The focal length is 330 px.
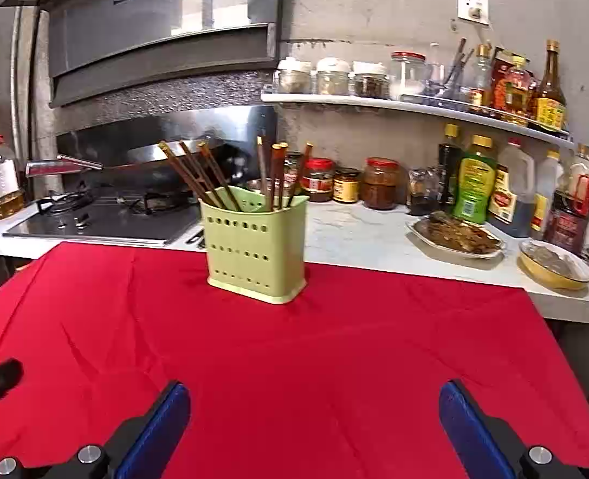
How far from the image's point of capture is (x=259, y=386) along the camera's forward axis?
1.046ft

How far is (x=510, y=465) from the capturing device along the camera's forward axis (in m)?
0.055

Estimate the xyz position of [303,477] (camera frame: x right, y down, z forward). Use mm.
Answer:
(5, 192, 222)

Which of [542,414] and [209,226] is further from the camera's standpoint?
[209,226]

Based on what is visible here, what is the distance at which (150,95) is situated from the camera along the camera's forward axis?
95.3 centimetres

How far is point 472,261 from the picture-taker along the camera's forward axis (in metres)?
0.599

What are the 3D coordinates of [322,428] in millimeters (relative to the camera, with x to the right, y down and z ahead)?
(24, 171, 270)

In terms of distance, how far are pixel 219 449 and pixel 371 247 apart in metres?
0.488

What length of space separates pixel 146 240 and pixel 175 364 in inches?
15.19

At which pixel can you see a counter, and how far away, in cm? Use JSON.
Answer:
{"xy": [418, 243], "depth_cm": 67.4}

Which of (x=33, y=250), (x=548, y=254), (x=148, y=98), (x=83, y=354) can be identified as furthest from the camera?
(x=148, y=98)

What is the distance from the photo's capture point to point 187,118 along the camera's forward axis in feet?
3.162

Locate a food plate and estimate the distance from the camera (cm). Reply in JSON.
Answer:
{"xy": [458, 237], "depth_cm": 63.5}

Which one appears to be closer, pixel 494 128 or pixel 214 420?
pixel 214 420

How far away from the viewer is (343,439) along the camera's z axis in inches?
10.12

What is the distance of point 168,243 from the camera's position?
651 mm

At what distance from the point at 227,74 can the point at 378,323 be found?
2.702 feet

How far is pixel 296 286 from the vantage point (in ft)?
1.589

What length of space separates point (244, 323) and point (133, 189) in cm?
51.4
